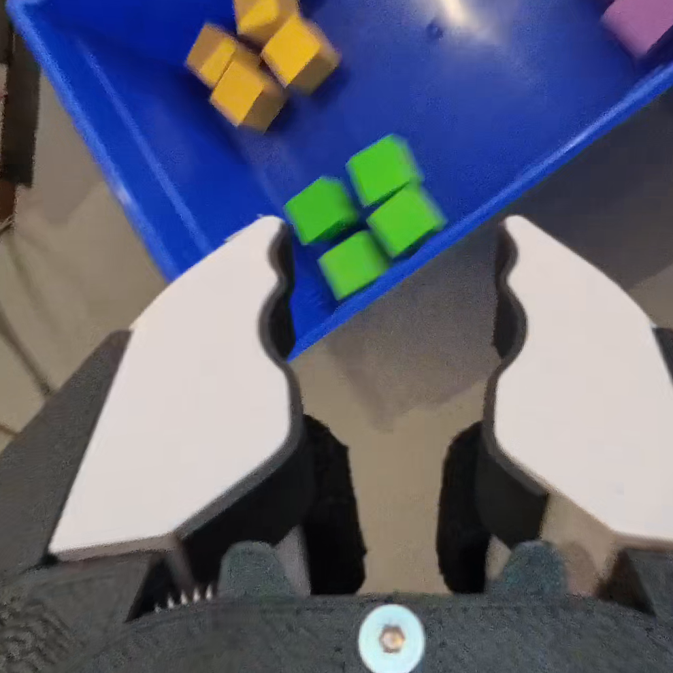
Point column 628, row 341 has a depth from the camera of 84 millimeters.
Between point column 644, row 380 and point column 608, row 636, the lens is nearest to point column 608, row 636.
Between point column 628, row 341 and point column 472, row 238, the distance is 203 millimeters.
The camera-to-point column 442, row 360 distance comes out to 300 millimeters.
